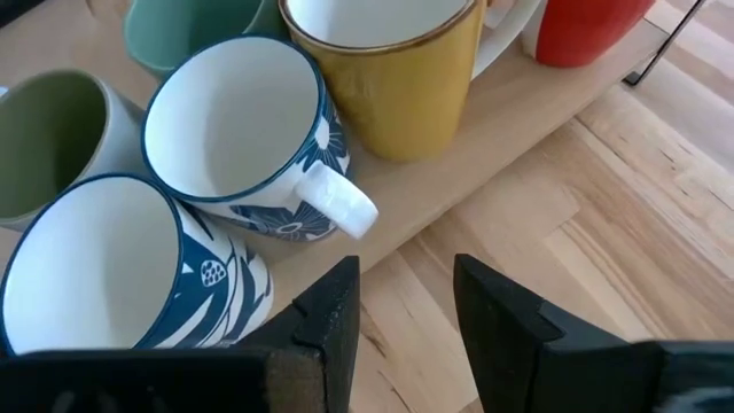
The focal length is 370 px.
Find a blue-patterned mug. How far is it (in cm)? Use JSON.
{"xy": [156, 273], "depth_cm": 14.7}
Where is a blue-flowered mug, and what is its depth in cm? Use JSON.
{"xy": [225, 107], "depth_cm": 18.3}
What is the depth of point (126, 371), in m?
0.035
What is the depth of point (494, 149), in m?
0.248
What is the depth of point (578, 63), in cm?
24.5
